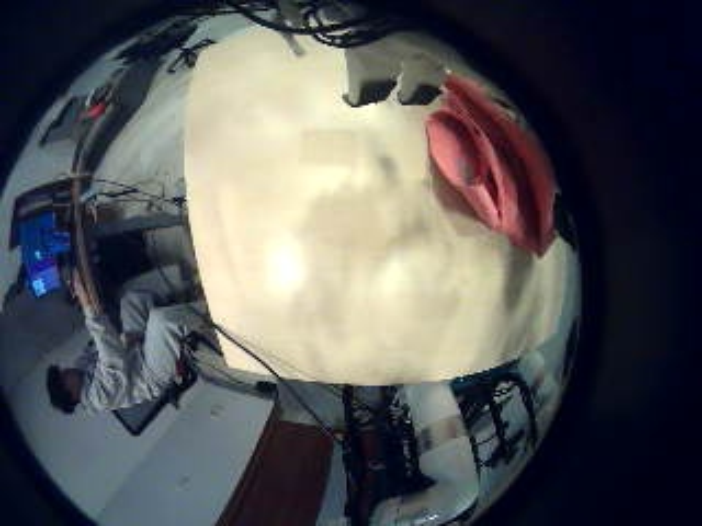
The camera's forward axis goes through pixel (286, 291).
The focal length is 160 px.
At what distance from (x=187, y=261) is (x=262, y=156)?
127.1 centimetres

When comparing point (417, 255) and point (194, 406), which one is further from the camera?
point (194, 406)

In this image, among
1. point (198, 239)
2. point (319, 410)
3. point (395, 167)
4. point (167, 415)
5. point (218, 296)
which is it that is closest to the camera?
point (395, 167)

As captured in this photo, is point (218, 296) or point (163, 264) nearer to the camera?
point (218, 296)

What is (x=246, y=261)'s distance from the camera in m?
0.23

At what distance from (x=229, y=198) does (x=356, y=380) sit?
0.35m

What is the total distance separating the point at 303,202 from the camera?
178 mm

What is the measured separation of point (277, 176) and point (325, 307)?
0.18 m

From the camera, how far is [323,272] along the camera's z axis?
203mm

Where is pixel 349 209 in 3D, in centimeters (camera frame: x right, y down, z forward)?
(7.2, -9.4, 16.7)

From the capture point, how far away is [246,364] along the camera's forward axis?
1.012 feet

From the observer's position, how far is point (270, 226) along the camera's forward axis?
200 mm

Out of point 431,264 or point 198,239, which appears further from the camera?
point 198,239

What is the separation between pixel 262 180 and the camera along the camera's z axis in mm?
180

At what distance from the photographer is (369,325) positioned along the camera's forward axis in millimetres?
210

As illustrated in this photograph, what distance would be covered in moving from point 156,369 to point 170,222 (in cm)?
86.5

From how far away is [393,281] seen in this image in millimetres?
181

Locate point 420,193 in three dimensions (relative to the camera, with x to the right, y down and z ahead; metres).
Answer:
(0.152, -0.111, 0.135)

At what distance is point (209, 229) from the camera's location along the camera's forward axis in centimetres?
22.5

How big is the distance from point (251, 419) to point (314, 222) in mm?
1643

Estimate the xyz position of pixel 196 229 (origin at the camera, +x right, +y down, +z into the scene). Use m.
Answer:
(-0.143, -0.100, 0.231)

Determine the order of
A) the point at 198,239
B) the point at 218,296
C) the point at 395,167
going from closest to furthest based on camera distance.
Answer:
the point at 395,167, the point at 198,239, the point at 218,296

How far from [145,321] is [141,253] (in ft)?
3.29
